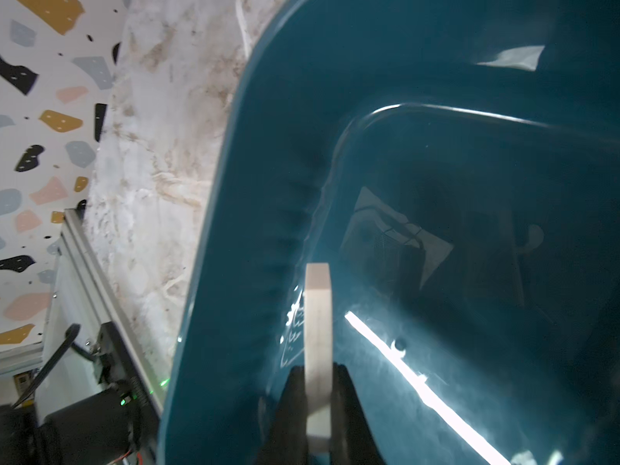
What's the camera depth reading for the spot at pixel (388, 57) (centimetres)?
The spot at pixel (388, 57) has a depth from the camera of 9.8 cm.

How far is the spot at pixel (543, 369) from where the picture was taken (centimetres)?
Relative to the camera, the spot at pixel (543, 369) sits at a depth of 9.8 cm.

In the actual world, the spot at pixel (423, 210) is how far from the spot at pixel (529, 292) (centimetres)?
The estimated distance from the spot at pixel (529, 292) to the spot at pixel (423, 210) is 5.1 cm.

